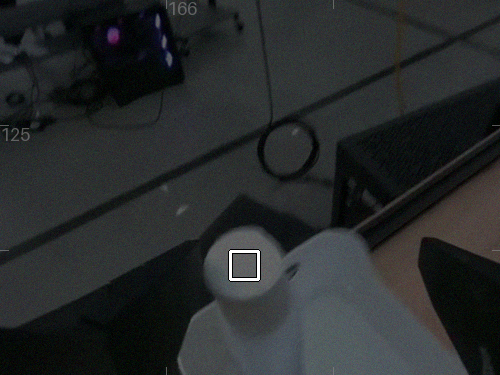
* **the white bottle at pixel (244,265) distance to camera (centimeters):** 10.6
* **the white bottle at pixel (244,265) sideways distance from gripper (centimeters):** left 2.0
